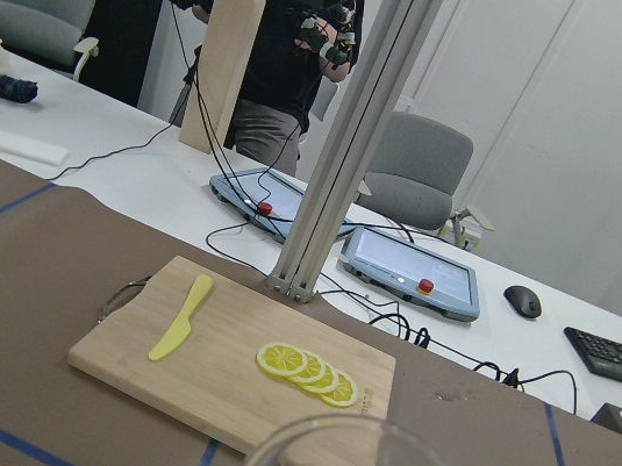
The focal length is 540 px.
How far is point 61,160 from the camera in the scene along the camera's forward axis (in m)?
1.087

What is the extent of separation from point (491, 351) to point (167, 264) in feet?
2.171

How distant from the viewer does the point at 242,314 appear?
677 mm

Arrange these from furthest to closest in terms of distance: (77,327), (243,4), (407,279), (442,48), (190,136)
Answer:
(442,48) > (190,136) > (243,4) > (407,279) > (77,327)

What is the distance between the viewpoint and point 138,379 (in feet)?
1.740

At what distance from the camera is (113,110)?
141.5 centimetres

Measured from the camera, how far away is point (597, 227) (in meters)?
2.563

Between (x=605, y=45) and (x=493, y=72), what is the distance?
441mm

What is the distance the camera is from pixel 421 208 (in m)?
2.162

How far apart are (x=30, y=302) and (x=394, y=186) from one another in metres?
1.702

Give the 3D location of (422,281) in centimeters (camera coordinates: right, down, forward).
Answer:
(22.3, 9.8, 108.5)

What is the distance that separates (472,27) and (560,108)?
52.8 centimetres

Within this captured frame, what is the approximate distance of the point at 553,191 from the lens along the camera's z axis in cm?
253.8

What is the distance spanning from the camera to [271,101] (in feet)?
5.378

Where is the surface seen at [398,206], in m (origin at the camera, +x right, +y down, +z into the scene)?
(0.344, -0.106, 2.140)

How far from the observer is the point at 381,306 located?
1.017m

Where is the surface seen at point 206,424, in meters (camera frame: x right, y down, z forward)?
(-0.102, 0.187, 0.519)

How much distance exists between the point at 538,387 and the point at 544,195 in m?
1.757

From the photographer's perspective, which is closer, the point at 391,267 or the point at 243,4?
the point at 391,267

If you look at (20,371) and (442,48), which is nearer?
(20,371)

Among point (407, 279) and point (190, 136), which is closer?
point (407, 279)

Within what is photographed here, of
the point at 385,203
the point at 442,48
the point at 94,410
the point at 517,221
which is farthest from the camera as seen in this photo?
the point at 517,221

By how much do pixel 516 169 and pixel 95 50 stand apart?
6.498ft
